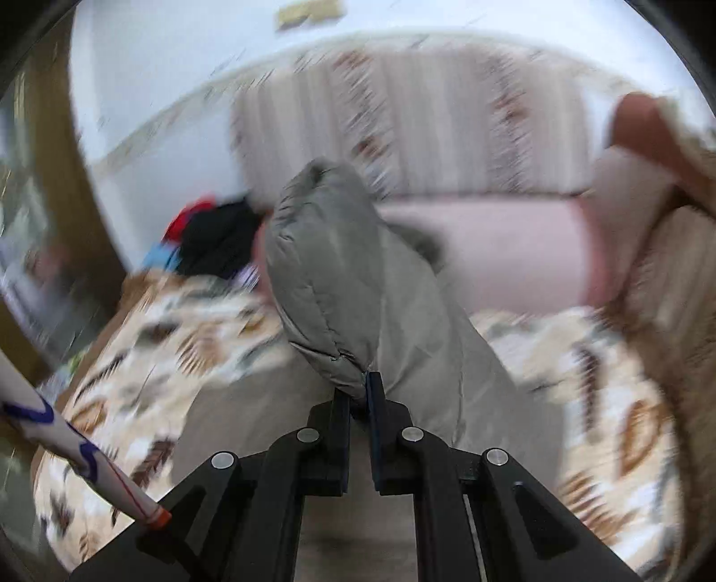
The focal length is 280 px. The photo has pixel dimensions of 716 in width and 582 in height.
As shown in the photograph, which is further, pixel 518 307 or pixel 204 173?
pixel 204 173

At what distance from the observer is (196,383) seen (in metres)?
0.44

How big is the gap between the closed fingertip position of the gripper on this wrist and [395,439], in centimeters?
5.5

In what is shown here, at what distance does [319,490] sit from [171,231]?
0.99m

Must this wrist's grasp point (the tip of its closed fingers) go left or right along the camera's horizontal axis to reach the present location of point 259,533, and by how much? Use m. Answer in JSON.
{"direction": "left", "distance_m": 0.020}

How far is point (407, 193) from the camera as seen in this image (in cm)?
48.2

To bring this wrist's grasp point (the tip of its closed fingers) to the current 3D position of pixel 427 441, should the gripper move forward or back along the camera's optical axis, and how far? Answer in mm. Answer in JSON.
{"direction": "back", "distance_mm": 59}

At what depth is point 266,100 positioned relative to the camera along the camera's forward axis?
0.40 metres

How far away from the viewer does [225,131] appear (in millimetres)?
623

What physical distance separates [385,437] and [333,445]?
1.6 centimetres

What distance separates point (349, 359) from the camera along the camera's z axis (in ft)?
0.37

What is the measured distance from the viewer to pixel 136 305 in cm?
65.4

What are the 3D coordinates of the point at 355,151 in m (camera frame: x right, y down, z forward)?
(0.002, -0.289, 0.446)

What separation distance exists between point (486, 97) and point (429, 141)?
158mm

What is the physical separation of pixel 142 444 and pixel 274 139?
61.2cm

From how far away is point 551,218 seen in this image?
429 mm

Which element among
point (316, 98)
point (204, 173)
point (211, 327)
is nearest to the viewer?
point (316, 98)

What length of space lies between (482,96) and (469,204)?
0.23 m

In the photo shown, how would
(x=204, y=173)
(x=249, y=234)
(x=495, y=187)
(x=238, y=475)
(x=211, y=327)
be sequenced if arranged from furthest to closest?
1. (x=204, y=173)
2. (x=249, y=234)
3. (x=211, y=327)
4. (x=495, y=187)
5. (x=238, y=475)

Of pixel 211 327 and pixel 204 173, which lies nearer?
pixel 211 327

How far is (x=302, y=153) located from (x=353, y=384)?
48.5 centimetres

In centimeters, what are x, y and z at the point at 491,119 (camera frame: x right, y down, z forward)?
(25.7, -35.5, 37.7)

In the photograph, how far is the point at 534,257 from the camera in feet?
1.43

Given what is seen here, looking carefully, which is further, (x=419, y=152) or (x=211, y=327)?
(x=211, y=327)

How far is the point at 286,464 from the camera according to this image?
6.2 centimetres

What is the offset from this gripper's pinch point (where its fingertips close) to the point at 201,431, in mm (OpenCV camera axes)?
(-213, 134, 184)

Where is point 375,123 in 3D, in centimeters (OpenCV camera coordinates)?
(4.0, -33.4, 41.5)
